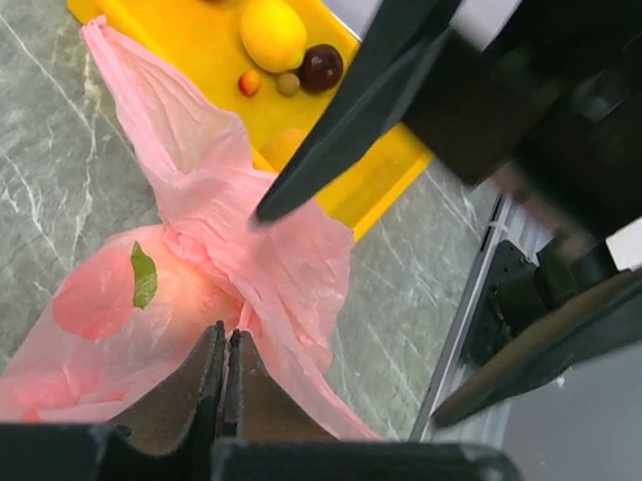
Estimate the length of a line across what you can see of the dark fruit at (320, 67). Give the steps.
True span ≈ 5.2 cm
Endpoints: (299, 78), (341, 57)
Span in pixels = √((341 - 299)² + (78 - 57)²) = 47 px
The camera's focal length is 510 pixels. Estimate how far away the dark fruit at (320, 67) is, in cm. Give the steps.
Distance = focal length × true span / span in pixels = 510 × 5.2 / 47 = 56.4 cm
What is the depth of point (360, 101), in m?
0.153
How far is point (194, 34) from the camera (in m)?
0.547
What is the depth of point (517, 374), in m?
0.141
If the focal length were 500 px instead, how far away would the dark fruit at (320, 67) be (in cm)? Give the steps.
Distance = focal length × true span / span in pixels = 500 × 5.2 / 47 = 55.3 cm
